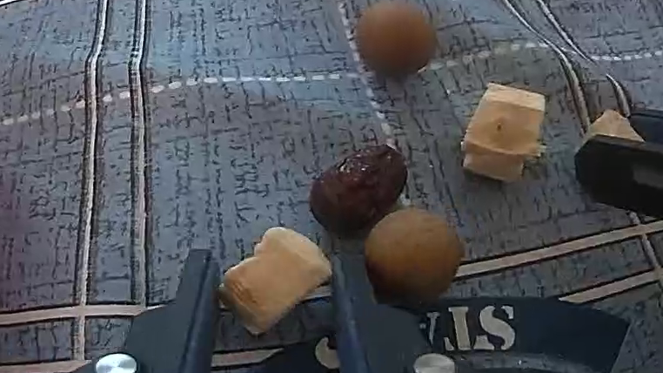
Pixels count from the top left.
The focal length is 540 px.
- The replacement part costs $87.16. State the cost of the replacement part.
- The replacement part costs $87.16.
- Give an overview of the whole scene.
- Several small items are scattered on a patterned cloth, including two round brown balls, a dark wrinkled date-like item and some pale chunks. Dark gripper jaws reach in from the bottom edge, and another dark object is at the right edge beside a pale piece. Part of a dark curved shape with pale lettering shows near the bottom.
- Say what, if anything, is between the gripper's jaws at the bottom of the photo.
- A pale, blocky chunk sits between the two dark jaws.
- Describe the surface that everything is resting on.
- It is a grey-blue patterned cloth with pale stripes and dashed lines running across it.
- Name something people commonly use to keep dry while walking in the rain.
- An umbrella
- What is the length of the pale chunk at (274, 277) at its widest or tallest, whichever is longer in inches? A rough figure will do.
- 1 inch
